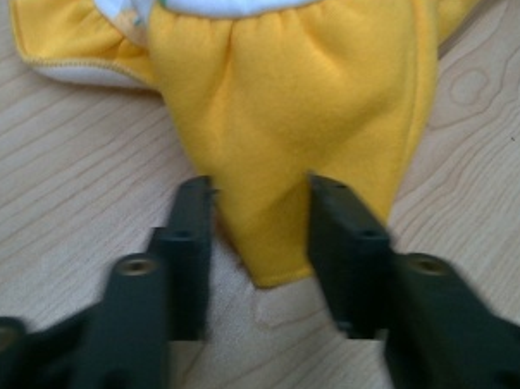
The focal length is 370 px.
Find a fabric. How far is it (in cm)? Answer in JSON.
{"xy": [293, 83], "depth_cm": 9.0}
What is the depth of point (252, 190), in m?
0.092
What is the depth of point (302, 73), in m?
0.090
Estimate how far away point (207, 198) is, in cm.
8.7
